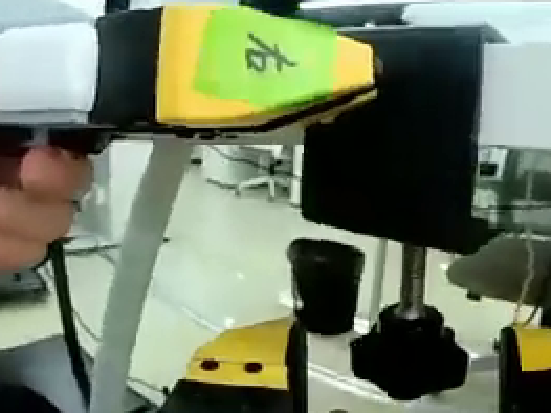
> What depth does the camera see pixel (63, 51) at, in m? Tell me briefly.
Approximately 0.088 meters.
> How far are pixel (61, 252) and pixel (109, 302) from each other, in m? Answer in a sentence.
It's about 0.315 meters.
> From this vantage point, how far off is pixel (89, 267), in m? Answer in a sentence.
Its depth is about 2.048 meters.
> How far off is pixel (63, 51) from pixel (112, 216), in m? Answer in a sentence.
The distance is about 2.402 meters.
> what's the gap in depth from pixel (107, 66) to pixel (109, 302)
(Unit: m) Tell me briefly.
Looks like 0.583 meters.
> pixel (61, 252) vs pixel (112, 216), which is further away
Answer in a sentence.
Pixel (112, 216) is farther.
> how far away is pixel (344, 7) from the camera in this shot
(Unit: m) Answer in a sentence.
I'd say 5.152 meters.
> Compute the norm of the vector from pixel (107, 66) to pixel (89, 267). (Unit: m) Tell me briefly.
Around 2.177 meters.
